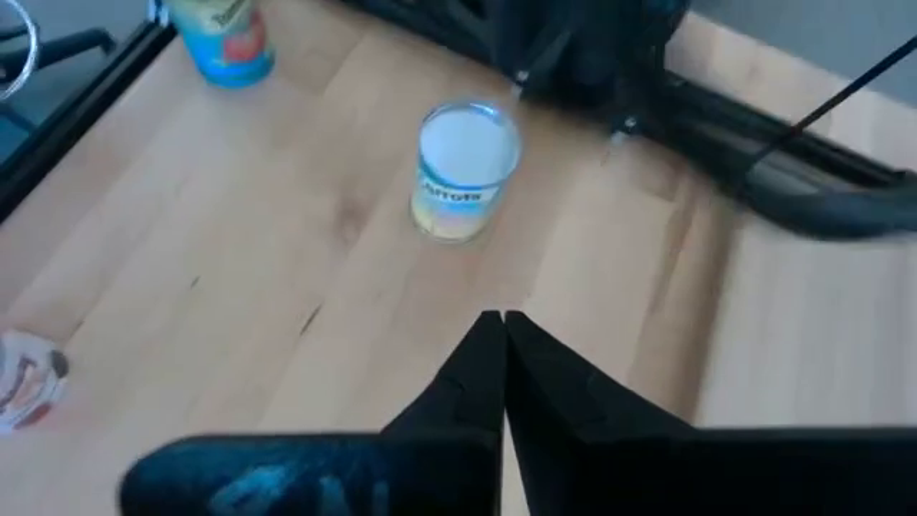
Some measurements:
Input: What advance is still needed to bring the fingertips level with the small blue-lidded can at (221, 23), in centimeters?
Output: ~28 centimeters
Input: Does the small blue-lidded can at (221, 23) lie on the left-hand or right-hand side of the gripper?
Output: Left
